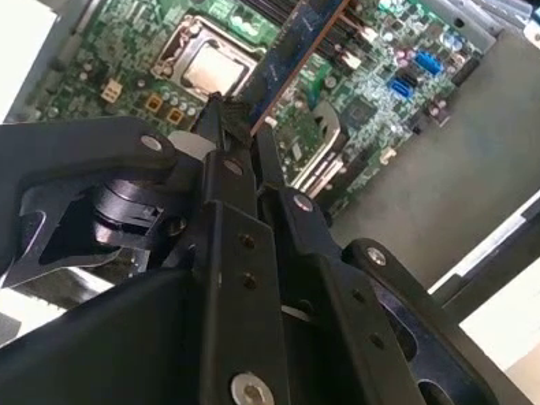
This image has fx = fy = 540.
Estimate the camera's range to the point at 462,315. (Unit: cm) About 30.9 cm from the camera.
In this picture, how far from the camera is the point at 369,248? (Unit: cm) Estimated at 11.9 cm.
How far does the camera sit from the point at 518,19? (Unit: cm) Depth: 25.6 cm.
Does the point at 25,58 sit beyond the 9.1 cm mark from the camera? Yep.
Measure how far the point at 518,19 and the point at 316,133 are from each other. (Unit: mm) Estimated: 137 mm.
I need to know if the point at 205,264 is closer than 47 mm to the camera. Nope.
